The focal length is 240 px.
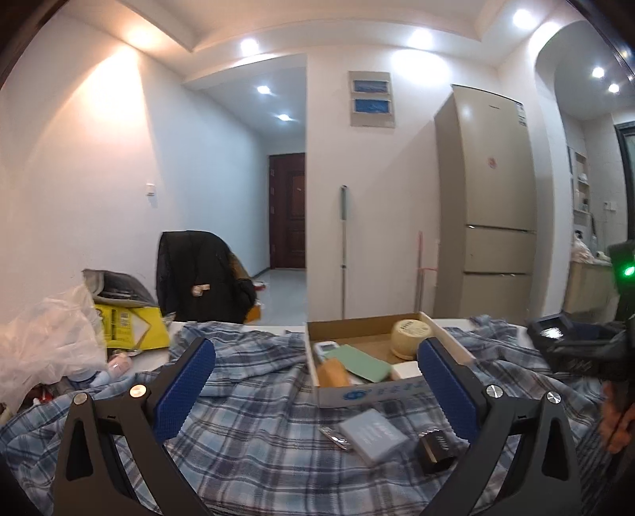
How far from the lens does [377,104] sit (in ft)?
4.743

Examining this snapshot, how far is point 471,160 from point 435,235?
0.658 m

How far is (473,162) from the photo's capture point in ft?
3.277

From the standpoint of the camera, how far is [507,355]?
11.80 inches

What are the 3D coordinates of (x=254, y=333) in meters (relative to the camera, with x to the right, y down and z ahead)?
(-0.123, 0.130, 0.463)

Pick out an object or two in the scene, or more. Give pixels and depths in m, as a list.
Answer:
- black block (435, 451): 0.162 m
- green card (365, 363): 0.342 m
- small foil packet (337, 439): 0.216 m
- yellow box (131, 328): 0.389 m
- round yellow tub (411, 337): 0.361 m
- grey flat box (373, 435): 0.203 m

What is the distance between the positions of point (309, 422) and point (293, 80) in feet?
9.173

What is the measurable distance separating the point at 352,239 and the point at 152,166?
1730 millimetres

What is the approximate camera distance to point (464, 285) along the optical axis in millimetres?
1134

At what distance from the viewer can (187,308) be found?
52.06 inches

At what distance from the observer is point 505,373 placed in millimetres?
278

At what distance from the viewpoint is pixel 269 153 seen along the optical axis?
4183mm

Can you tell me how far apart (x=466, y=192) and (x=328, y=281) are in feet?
3.586

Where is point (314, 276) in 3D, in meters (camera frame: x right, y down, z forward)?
(-0.021, 0.058, 1.747)

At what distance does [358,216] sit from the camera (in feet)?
5.361

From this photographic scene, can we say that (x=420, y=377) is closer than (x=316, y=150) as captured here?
Yes

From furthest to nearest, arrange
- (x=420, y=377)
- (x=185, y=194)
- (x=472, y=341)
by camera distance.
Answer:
1. (x=185, y=194)
2. (x=472, y=341)
3. (x=420, y=377)

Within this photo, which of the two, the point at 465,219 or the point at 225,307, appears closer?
the point at 465,219
